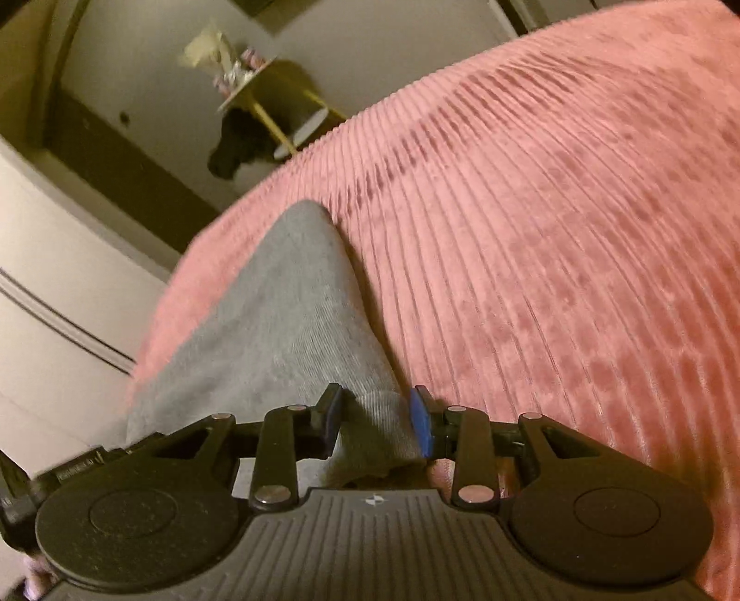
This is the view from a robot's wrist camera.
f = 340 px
<question>whats closer to the camera the surface at x=400, y=444 or the surface at x=439, y=36
Return JSON.</question>
<answer>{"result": "surface at x=400, y=444"}</answer>
<question>What is the depth value of the surface at x=218, y=105? Answer in meters. Return JSON.</question>
<answer>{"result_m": 1.73}</answer>
<question>Pick the nearer of the surface at x=295, y=293 and the surface at x=475, y=40. Return JSON.</question>
<answer>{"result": "surface at x=295, y=293"}</answer>
<question>Which is farther from the spot the photo was taken from, the surface at x=467, y=254 or the surface at x=132, y=358? Return JSON.</question>
<answer>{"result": "surface at x=132, y=358"}</answer>
